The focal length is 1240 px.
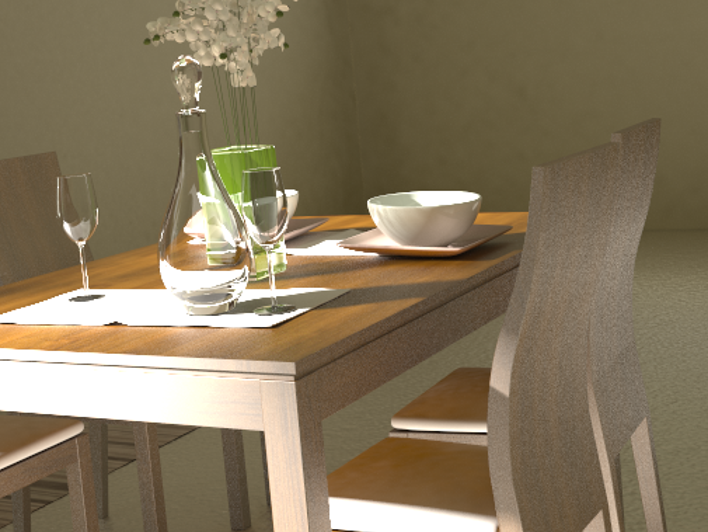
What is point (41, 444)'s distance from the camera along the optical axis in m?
2.60

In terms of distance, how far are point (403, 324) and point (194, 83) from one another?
1.70ft

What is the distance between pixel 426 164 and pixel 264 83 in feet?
4.54

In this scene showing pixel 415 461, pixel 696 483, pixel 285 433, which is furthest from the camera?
pixel 696 483

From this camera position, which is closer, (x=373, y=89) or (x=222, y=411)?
(x=222, y=411)

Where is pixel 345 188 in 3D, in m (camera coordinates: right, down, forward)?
(-0.06, -0.52, 8.30)

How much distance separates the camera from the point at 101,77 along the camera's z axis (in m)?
6.13

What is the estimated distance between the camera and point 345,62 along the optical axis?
8286 millimetres

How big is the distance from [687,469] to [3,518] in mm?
1906

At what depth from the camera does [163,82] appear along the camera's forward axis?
6562mm

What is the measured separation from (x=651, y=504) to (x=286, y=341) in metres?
1.20

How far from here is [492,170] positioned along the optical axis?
8028 millimetres

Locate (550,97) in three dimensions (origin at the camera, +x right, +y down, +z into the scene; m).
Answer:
(1.23, -1.06, 7.75)

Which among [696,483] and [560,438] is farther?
[696,483]

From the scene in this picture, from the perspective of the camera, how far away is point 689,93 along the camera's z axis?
7338mm

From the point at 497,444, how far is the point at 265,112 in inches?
226

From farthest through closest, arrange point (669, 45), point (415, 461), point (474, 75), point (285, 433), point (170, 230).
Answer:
point (474, 75) > point (669, 45) > point (415, 461) > point (170, 230) > point (285, 433)

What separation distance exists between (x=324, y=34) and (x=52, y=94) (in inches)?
104

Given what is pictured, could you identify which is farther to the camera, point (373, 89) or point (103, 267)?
point (373, 89)

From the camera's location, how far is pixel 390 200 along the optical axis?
261 cm

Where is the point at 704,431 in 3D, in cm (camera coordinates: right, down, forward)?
(105, 49, 375)

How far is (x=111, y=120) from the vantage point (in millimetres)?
6199

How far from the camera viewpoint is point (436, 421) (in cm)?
249
